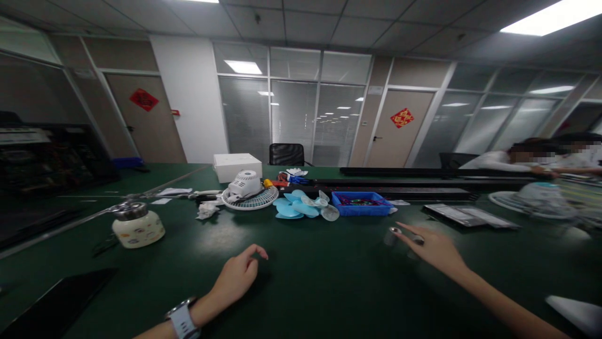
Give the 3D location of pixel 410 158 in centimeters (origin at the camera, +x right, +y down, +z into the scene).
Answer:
(264.2, -43.8, 359.8)

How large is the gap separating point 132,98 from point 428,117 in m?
5.865

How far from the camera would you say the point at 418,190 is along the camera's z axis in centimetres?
72.0

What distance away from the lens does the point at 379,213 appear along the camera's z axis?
54.6 centimetres

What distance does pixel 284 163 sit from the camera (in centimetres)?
181.2

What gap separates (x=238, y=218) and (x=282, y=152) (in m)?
1.420

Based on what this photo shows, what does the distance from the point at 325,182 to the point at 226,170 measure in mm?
517

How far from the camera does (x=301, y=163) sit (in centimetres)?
194.6

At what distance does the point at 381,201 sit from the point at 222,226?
578mm

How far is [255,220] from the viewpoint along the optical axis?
0.498 m

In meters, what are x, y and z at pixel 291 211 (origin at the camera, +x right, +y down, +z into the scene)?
(-0.037, 0.180, 0.496)

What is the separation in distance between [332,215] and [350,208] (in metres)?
0.072

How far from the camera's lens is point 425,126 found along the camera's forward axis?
126.25 inches

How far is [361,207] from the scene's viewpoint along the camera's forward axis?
20.76 inches

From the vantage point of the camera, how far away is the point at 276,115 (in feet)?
10.137

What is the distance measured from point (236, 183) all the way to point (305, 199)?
0.255 metres

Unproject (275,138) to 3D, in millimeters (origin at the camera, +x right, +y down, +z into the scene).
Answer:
(-671, -1102, 3645)

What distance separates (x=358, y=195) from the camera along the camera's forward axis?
0.637 metres
